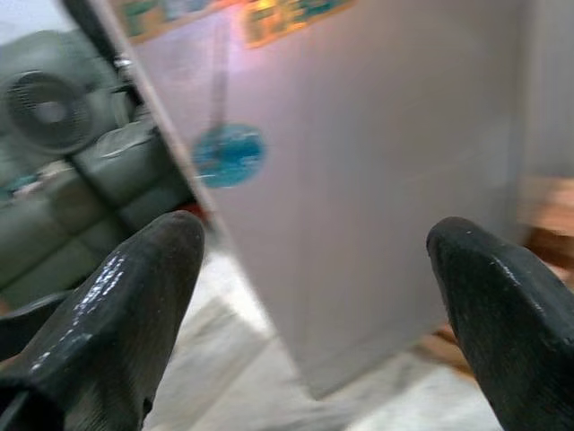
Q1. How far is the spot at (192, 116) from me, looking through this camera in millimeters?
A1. 339 mm.

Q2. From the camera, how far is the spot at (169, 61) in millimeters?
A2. 311 mm.

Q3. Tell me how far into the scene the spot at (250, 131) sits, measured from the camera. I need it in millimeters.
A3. 367 mm.

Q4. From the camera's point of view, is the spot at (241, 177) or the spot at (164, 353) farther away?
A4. The spot at (241, 177).

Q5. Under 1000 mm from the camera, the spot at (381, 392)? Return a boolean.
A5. True

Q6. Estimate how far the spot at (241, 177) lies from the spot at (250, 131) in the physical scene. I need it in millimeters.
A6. 49 mm.

